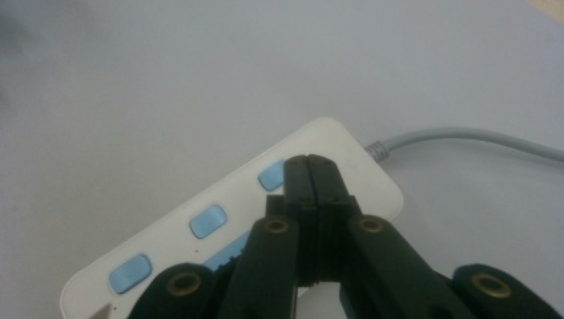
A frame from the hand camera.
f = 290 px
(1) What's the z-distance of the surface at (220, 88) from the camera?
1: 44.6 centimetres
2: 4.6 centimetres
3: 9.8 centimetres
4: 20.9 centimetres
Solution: 4
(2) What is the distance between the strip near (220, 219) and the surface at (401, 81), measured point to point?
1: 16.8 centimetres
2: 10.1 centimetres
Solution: 1
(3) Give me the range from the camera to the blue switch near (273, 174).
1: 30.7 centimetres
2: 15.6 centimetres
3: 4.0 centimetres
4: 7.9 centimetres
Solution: 2
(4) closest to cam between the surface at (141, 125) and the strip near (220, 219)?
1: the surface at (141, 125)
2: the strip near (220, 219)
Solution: 2
